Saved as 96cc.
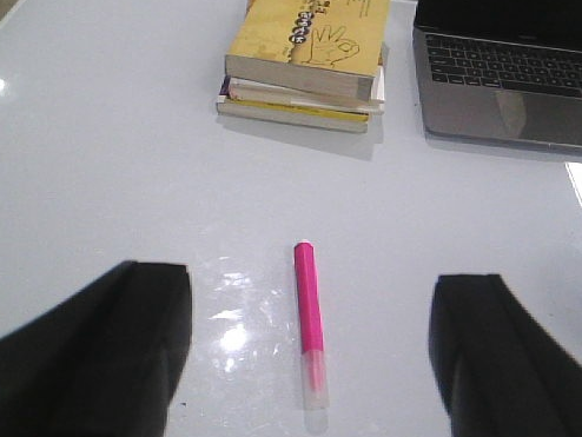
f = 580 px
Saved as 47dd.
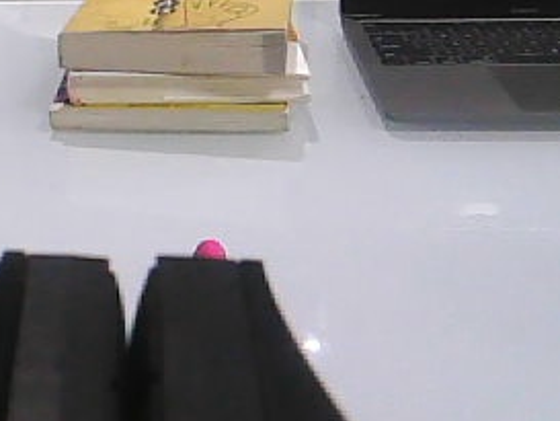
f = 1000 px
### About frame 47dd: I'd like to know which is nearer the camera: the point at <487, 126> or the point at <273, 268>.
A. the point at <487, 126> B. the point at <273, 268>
B.

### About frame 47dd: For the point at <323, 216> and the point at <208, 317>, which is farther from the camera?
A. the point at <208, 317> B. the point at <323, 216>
B.

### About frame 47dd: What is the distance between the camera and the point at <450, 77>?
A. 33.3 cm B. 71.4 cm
B.

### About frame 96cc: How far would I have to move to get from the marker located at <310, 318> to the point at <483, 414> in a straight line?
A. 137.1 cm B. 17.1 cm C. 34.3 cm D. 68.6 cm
C.

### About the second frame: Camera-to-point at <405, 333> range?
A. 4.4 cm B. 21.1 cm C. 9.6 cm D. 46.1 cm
D.

